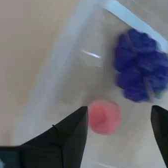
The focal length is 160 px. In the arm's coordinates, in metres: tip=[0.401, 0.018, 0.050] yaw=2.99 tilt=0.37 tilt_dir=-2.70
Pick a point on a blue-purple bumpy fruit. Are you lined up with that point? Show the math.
Blue-purple bumpy fruit: at (144, 65)
Spot straight below the gripper: (96, 95)
Error right in the image ≈ 0.027 m
Error up in the image ≈ 0.031 m
Image right, in the arm's axes = (cos(yaw), sin(yaw)) = (cos(2.99), sin(2.99)) = (-0.989, 0.151)
Image up, in the arm's axes = (-sin(yaw), cos(yaw)) = (-0.151, -0.989)
Move = error right × image right + error up × image up = 0.027 × (-0.989, 0.151) + 0.031 × (-0.151, -0.989) = (-0.031, -0.027) m
Goal = tip + move = (0.401, 0.018) + (-0.031, -0.027) = (0.370, -0.009) m
Distance to move = √((-0.031)² + (-0.027)²) = 0.041 m
Lined up (within 0.02 m)? 0.041 ≥ 0.02, so no
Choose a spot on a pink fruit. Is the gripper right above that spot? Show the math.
Pink fruit: at (104, 117)
Spot straight below the gripper: (96, 95)
Error right in the image ≈ 0.004 m
Error up in the image ≈ -0.020 m
Image right, in the arm's axes = (cos(yaw), sin(yaw)) = (cos(2.99), sin(2.99)) = (-0.989, 0.151)
Image up, in the arm's axes = (-sin(yaw), cos(yaw)) = (-0.151, -0.989)
Move = error right × image right + error up × image up = 0.004 × (-0.989, 0.151) + (-0.020) × (-0.151, -0.989) = (-0.001, 0.020) m
Goal = tip + move = (0.401, 0.018) + (-0.001, 0.020) = (0.400, 0.038) m
Distance to move = √((-0.001)² + 0.020²) = 0.02002 m
Lined up (within 0.02 m)? 0.02002 ≥ 0.02, so no
